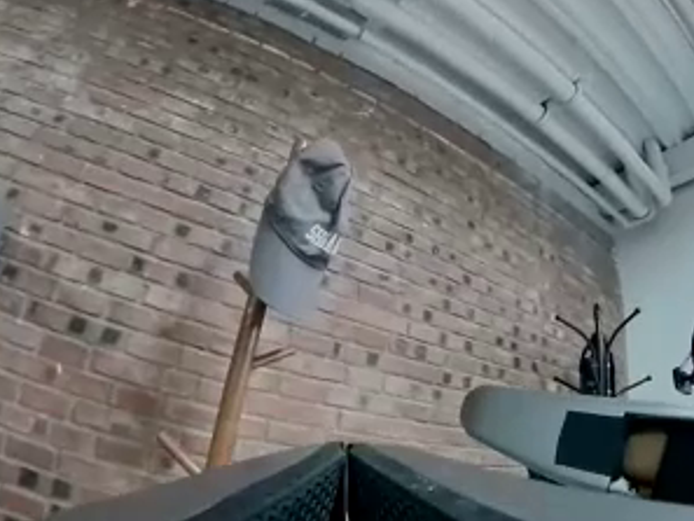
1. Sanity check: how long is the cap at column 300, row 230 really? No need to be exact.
0.25 metres
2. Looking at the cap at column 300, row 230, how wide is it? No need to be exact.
0.11 metres
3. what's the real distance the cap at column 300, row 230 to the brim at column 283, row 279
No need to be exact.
0.07 metres
